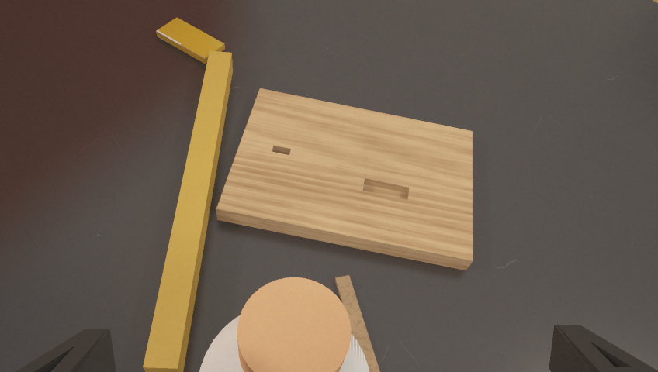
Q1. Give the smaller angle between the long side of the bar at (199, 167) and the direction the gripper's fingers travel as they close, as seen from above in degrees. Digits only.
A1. 90

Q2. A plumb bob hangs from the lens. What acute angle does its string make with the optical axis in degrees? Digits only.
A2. 37

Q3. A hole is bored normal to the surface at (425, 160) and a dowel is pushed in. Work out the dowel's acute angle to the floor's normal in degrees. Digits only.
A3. 0

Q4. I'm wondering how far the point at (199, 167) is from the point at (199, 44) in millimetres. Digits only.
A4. 142

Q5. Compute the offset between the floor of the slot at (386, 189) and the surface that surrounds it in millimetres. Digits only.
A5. 7

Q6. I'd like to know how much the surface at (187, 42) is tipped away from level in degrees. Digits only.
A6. 1

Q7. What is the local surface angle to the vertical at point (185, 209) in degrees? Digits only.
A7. 90

